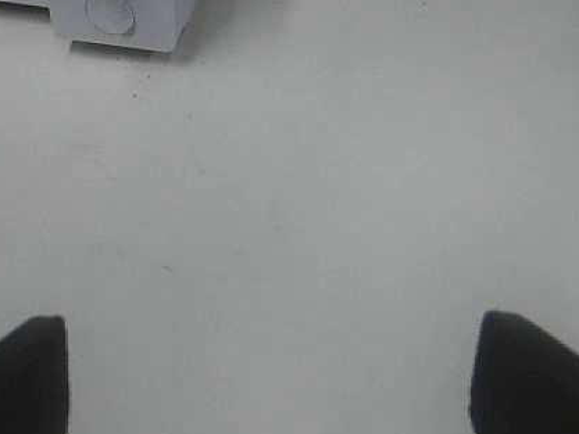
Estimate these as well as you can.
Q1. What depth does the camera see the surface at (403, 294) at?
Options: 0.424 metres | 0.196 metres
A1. 0.424 metres

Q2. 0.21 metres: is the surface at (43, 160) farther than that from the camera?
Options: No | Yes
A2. Yes

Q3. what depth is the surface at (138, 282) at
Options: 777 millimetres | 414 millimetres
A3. 414 millimetres

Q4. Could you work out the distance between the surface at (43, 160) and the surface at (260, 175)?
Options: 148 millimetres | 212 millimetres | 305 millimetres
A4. 148 millimetres

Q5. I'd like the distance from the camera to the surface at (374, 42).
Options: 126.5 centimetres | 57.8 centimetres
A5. 57.8 centimetres

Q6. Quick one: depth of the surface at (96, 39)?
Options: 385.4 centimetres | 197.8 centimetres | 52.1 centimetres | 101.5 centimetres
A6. 52.1 centimetres

